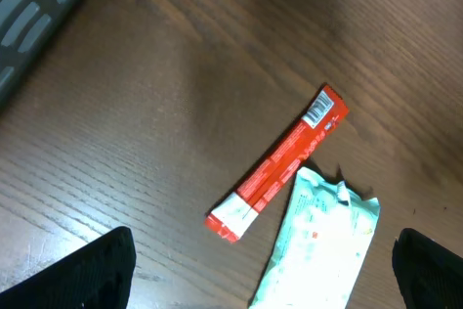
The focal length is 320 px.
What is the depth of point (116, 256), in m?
0.089
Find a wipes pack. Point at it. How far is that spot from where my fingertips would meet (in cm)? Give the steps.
Where the fingertips would meet: pixel (259, 246), depth: about 9.5 cm
Wipes pack: pixel (330, 220), depth: about 25.6 cm
Forward = object depth - fingertip depth = 25.6 - 9.5 = 16.1 cm
Right of the fingertips: about 5.6 cm
Down from the fingertips: about 3.6 cm
Total distance = sqrt(forward^2 + right^2 + down^2) = sqrt(16.1^2 + 5.6^2 + 3.6^2) = 17.4 cm
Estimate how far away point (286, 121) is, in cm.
27.7
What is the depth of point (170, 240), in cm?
25.2
